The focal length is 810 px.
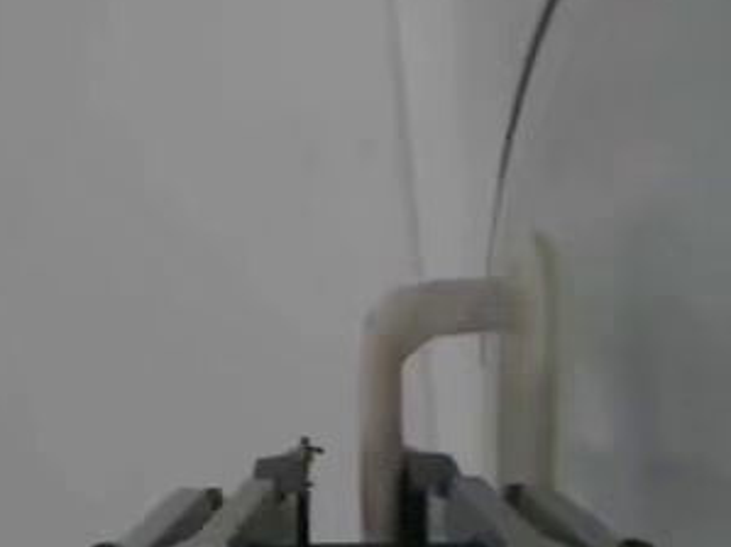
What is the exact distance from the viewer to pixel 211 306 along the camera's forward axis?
1.767ft

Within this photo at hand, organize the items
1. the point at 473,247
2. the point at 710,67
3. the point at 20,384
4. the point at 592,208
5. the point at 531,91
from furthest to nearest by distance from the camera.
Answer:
the point at 20,384 → the point at 473,247 → the point at 531,91 → the point at 592,208 → the point at 710,67

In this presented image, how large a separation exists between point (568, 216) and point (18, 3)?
1.358ft

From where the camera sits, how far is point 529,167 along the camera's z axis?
0.327m

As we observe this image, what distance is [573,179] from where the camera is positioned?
0.287 meters

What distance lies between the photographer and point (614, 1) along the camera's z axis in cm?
24.7

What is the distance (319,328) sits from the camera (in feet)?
1.805

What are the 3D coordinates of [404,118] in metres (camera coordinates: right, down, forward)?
(0.024, -0.102, 0.533)

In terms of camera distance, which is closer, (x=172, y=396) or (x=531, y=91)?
(x=531, y=91)

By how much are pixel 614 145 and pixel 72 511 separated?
1.386 ft

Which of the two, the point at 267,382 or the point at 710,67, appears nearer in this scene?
the point at 710,67

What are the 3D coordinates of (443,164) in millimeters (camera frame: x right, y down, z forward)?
(42, -60, 451)

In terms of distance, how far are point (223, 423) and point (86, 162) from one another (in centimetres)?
19.8

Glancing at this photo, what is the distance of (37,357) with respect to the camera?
516 millimetres

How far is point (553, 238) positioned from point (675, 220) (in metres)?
0.085

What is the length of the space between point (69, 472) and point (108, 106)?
9.67 inches

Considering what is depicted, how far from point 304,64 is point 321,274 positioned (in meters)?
0.146

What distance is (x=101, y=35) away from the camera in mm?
533

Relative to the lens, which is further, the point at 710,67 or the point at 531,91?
the point at 531,91

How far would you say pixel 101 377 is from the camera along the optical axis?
523mm

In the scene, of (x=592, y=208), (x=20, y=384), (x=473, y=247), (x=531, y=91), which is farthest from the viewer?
(x=20, y=384)

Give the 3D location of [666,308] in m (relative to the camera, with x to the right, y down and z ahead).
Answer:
(0.084, 0.010, 0.234)

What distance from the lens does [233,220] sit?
544 millimetres
